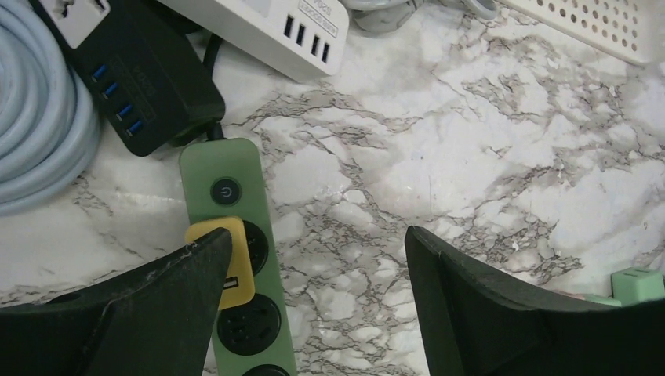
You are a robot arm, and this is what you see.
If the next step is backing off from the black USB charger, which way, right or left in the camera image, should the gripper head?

right

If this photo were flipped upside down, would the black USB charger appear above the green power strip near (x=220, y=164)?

no

